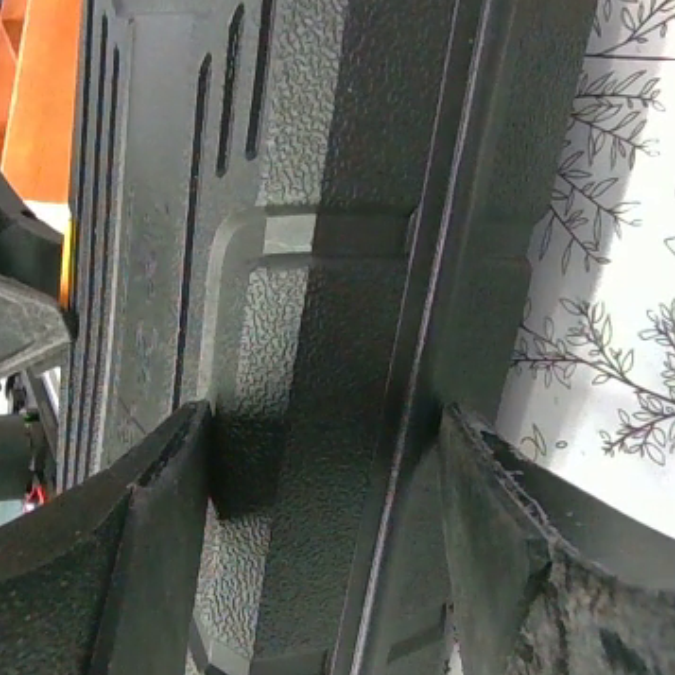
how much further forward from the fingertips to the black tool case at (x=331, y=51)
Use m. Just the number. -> 0.023
